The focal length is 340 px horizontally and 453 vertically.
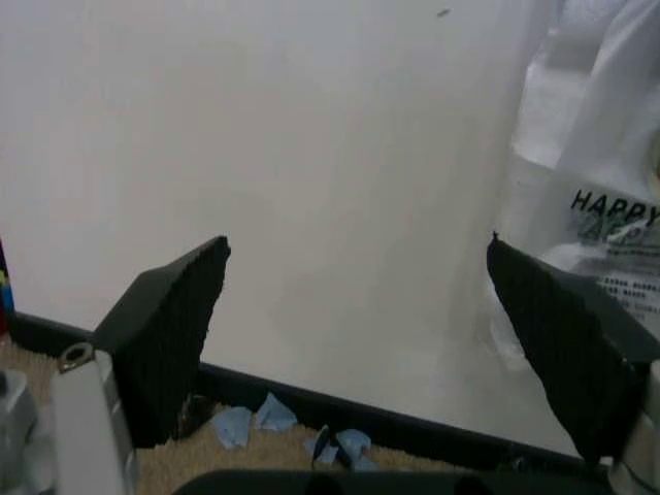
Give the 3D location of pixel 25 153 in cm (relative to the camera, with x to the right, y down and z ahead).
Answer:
(-37.0, -8.7, 40.2)

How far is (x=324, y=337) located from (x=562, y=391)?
37.2 cm

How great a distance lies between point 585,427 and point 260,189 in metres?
0.352

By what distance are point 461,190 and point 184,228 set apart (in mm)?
333

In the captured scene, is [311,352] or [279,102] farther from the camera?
[311,352]

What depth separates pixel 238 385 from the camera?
0.484 meters

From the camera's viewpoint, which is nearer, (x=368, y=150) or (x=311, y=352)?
(x=368, y=150)

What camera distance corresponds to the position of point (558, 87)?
0.288 m

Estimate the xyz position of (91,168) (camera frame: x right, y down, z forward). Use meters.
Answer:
(-0.289, -0.072, 0.402)

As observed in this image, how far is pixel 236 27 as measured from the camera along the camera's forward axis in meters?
0.339

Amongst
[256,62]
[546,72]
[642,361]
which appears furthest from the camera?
[256,62]

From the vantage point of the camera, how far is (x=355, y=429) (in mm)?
481

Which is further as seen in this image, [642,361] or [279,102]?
[279,102]

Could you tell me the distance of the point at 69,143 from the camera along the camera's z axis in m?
0.394

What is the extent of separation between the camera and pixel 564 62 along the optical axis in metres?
0.281

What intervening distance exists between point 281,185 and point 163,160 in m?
0.141

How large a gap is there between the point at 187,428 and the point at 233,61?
36.6 centimetres

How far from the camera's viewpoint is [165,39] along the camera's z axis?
349 millimetres

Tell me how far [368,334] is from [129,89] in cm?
35.8

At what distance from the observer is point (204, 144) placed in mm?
380

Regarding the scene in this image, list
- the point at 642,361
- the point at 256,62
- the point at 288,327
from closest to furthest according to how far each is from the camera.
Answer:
1. the point at 642,361
2. the point at 256,62
3. the point at 288,327

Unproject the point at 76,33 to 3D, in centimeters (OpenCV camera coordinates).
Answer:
(-27.1, -17.2, 35.4)

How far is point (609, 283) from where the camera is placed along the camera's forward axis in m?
0.315
